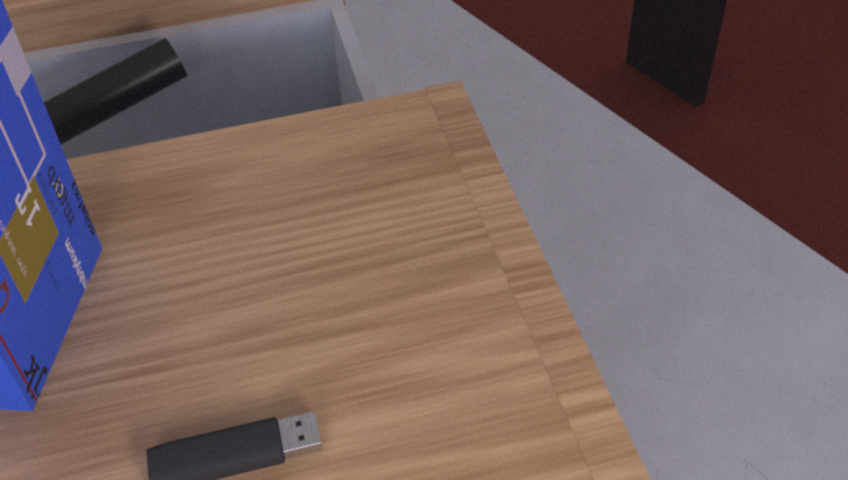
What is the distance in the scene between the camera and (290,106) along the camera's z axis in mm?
602

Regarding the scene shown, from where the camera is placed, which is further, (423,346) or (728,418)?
(728,418)

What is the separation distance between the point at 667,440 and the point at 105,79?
458mm

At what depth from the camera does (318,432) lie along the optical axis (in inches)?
12.05

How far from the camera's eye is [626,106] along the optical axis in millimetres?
2362

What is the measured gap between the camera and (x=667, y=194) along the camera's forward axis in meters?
0.883

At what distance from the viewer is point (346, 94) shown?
0.573m

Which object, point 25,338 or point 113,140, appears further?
point 113,140

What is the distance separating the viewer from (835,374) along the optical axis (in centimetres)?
74.6

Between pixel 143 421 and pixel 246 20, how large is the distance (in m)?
0.295

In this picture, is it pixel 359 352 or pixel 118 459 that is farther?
pixel 359 352

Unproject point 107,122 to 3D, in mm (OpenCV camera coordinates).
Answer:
(-184, -68, 575)

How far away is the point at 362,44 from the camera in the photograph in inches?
41.46

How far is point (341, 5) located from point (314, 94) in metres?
0.063

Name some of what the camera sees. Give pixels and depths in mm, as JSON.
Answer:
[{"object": "plug", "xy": [235, 449], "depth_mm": 300}]

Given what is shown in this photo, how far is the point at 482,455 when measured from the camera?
12.05 inches

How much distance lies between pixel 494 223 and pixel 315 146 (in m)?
0.085

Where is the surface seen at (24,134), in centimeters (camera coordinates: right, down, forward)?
(-12.4, -3.3, 30.9)
